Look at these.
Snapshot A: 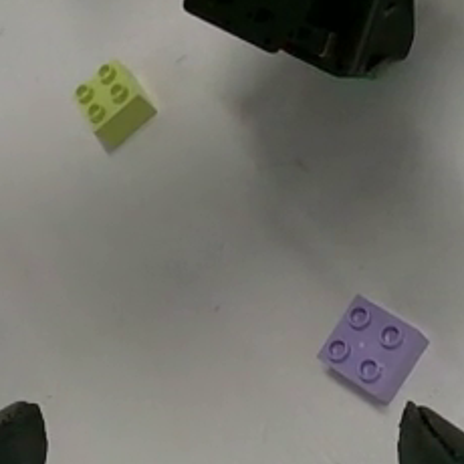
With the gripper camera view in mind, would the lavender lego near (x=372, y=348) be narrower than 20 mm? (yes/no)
no
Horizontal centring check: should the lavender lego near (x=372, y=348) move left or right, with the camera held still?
left
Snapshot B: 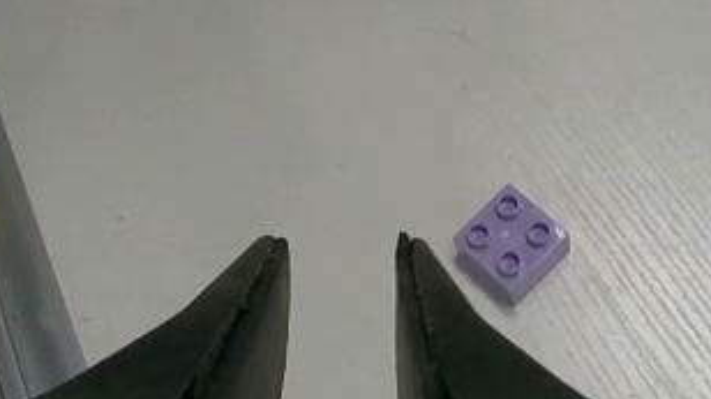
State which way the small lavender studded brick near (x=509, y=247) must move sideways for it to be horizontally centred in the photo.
left
